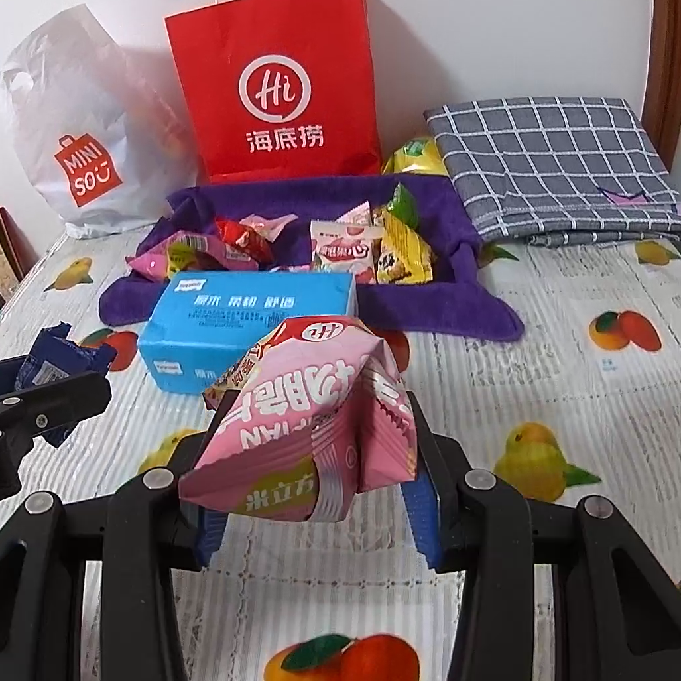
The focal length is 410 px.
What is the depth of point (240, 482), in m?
0.076
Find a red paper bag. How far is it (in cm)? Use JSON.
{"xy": [276, 72], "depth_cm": 41.2}
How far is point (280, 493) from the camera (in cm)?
8.1
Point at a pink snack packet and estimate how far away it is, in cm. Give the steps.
Pixel: (316, 428)
Endpoints: (223, 418), (413, 418)
Apparent span = 413 - 223 = 190 px
True span ≈ 4.2 cm
Depth = focal length * true span / apparent span = 410 * 4.2 / 190 = 9.1 cm
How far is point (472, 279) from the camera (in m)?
0.318
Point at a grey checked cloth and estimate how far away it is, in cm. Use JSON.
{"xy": [541, 171], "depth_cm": 43.8}
